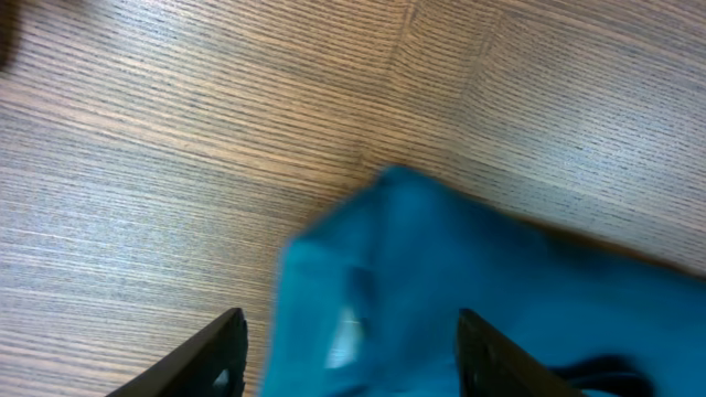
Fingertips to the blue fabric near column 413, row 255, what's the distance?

About 10.1 cm.

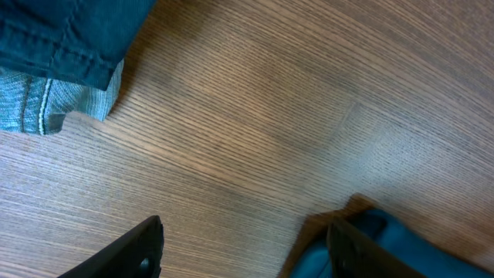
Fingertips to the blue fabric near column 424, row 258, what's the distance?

About 23.4 cm.

